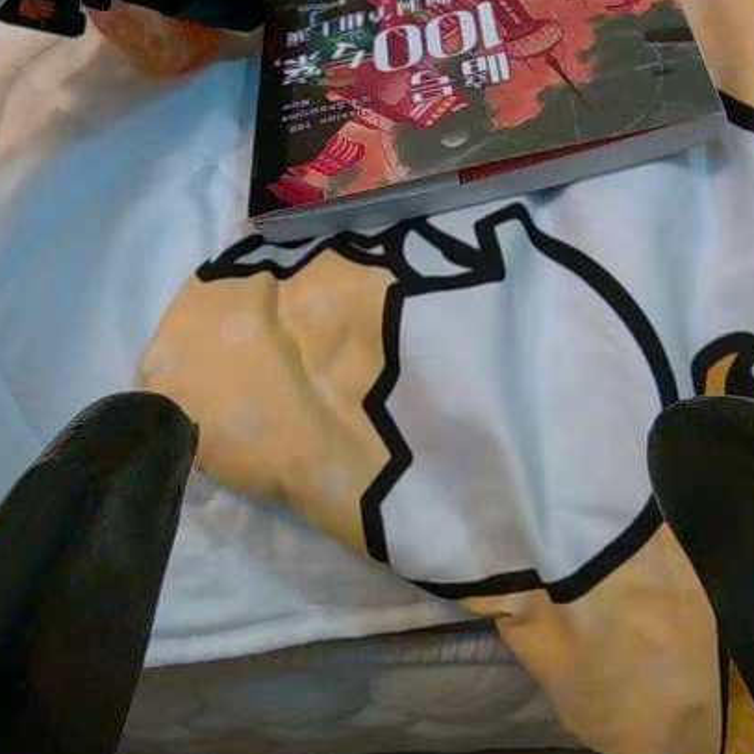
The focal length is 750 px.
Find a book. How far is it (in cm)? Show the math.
Pixel: (451, 65)
Opposite edges: (260, 81), (710, 81)
Span in the image = 710 - 260 = 450 px
Real span ≈ 15.0 cm
Distance = focal length × real span / span in the image = 750 × 15.0 / 450 = 25.0 cm
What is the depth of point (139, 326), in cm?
25.0
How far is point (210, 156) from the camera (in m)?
0.277
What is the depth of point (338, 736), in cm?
32.3
